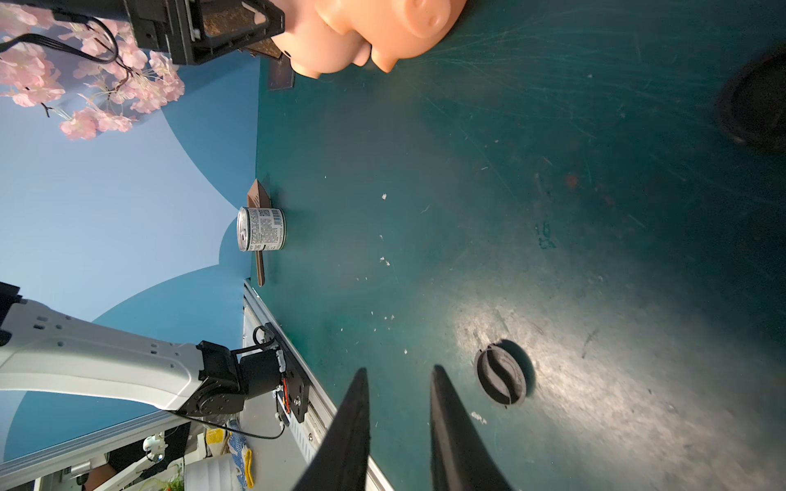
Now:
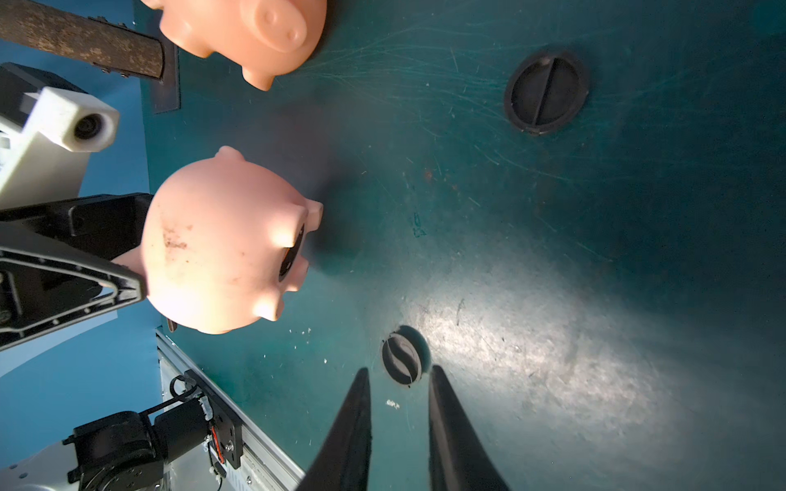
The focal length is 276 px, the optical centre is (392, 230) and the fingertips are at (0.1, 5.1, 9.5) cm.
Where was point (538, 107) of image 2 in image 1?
[780, 112]
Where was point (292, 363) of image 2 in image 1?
[370, 343]
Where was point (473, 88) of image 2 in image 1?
[661, 83]
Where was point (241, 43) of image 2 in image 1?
[383, 25]
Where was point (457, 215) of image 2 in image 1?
[606, 233]
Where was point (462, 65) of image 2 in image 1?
[649, 54]
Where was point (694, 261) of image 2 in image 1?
out of view
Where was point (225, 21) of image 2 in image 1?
[375, 3]
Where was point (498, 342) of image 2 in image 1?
[640, 392]
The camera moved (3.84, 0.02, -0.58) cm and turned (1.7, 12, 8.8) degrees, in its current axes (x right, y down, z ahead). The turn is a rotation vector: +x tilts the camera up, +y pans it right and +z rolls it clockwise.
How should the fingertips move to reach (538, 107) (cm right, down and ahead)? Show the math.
In image 1: (780, 112)
Lens distortion: small
Without the rotation = (780, 112) rotated by (-1.7, -12, -8.8) degrees = (627, 103)
Disparity in x = 627 - 538 = 89 px
Pixels from centre = 627 - 392 = 235 px
Depth = (focal length * move right - pixels from centre * move ahead) / disparity = (276 * 3.84 - 235 * (-0.58)) / 89 = (1059.84 - (-136.3)) / 89 = 1196.14 / 89 = 13.4 cm
Right of the camera: about 7.0 cm
Down from the camera: about -5.6 cm
Offset = (right, down, depth) - fingertips = (7.0, -5.6, 13.4) - (0.1, 5.1, 9.5) = (6.9, -10.7, 3.9) cm
If I closed now, would that point be between the fingertips? no
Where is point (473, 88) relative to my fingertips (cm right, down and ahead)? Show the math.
In image 1: (661, 83)
Lens distortion: small
Without the rotation = (661, 83) rotated by (-1.7, -12, -8.8) degrees = (544, 85)
Disparity in x = 544 - 473 = 71 px
Pixels from centre = 544 - 392 = 152 px
Depth = (focal length * move right - pixels from centre * move ahead) / disparity = (276 * 3.84 - 152 * (-0.58)) / 71 = (1059.84 - (-88.16)) / 71 = 1148 / 71 = 16.2 cm
Right of the camera: about 4.7 cm
Down from the camera: about -7.7 cm
Offset = (right, down, depth) - fingertips = (4.7, -7.7, 16.2) - (0.1, 5.1, 9.5) = (4.6, -12.8, 6.7) cm
If I closed now, would that point be between the fingertips? no
